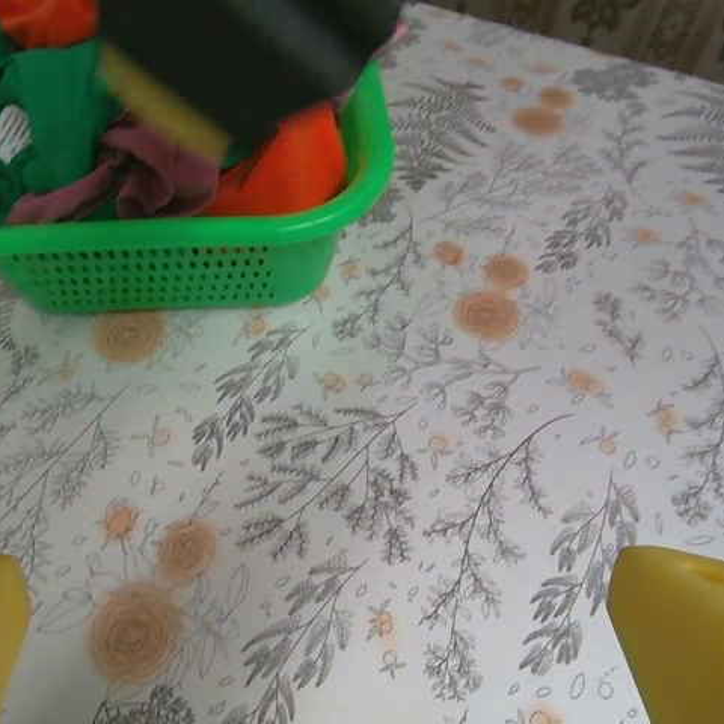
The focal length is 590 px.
**Question:** Tell me which is closer to the gripper's fingertips, the white label or the basket near column 264, row 260.
**Answer:** The basket

**Question:** Moving the white label horizontally to reach the orange cloth near column 297, row 172: right or left?
**Answer:** Right

**Question:** Quick one: down or up in the image to get the gripper clear of the orange cloth near column 297, row 172?
**Answer:** Down

